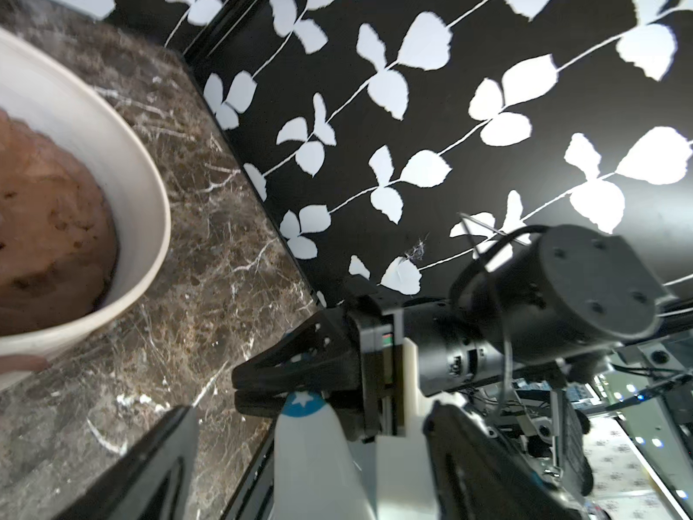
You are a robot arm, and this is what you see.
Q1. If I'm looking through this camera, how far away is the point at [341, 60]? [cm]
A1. About 66.1cm

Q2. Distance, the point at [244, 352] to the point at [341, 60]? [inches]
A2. About 24.5in

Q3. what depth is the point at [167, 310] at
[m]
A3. About 0.374m

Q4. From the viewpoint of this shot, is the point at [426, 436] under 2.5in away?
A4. No

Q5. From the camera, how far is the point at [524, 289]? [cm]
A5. About 16.2cm

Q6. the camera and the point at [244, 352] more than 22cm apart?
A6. Yes

